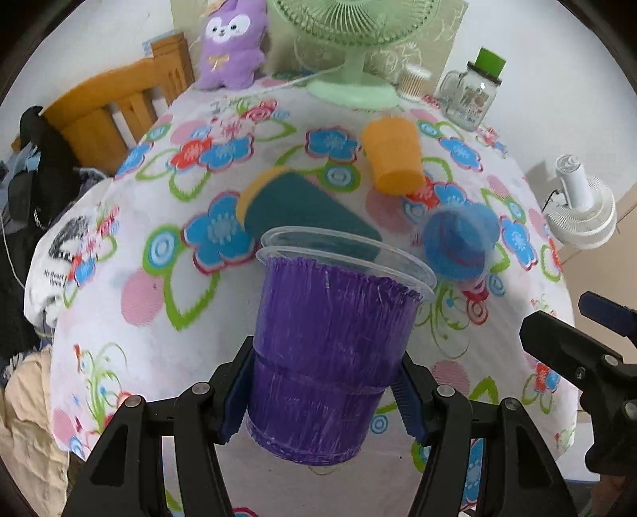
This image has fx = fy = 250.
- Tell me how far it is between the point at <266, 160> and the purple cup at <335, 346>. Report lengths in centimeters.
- approx. 26.1 cm
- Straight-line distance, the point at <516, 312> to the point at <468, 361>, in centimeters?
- approx. 9.9 cm
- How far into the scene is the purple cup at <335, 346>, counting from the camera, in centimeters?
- approx. 7.1 cm
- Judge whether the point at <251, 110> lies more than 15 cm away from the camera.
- yes
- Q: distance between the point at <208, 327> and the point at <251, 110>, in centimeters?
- approx. 33.5 cm
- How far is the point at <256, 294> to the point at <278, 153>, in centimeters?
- approx. 18.0 cm
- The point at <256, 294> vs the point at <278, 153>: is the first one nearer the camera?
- yes
